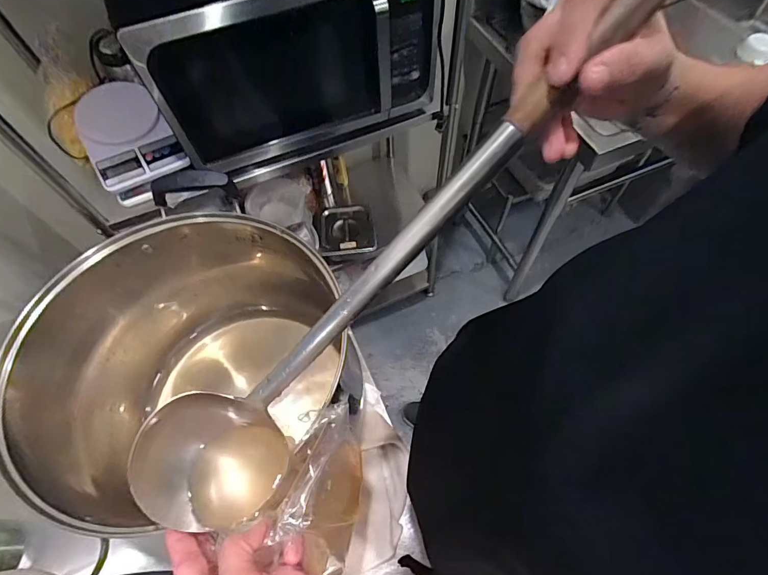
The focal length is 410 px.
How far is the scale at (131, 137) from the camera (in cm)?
74.5
